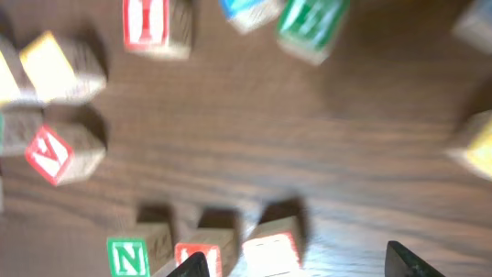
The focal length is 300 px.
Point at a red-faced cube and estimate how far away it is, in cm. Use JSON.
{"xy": [158, 18], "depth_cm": 17.7}
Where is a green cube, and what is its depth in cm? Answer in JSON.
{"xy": [312, 17], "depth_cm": 16.3}
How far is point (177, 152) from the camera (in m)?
0.218
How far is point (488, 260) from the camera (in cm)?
19.3
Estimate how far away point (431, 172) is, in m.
0.192
